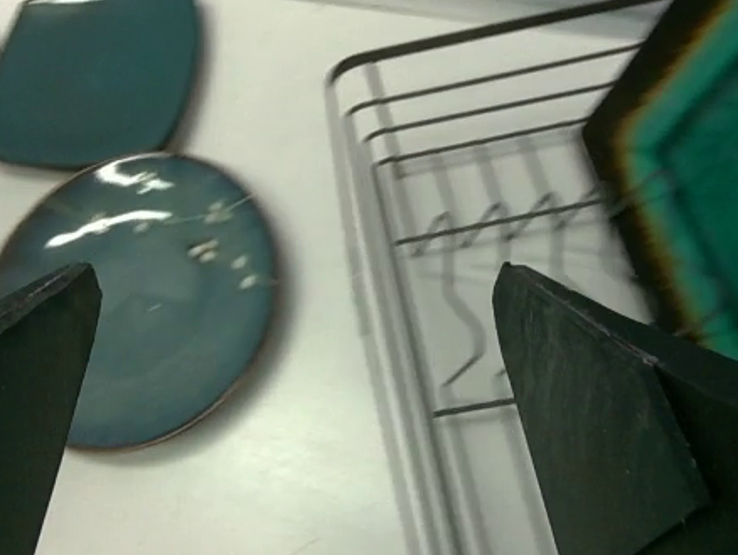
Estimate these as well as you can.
Because of the dish rack located at x=484, y=129, which side of the frame is the safe lane, right or left? Format: JSON
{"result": "left"}
Which image half, right or left, should the arm drop a lid in so it shares a side with the part of the dish rack located at x=484, y=129? Format: JSON
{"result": "right"}
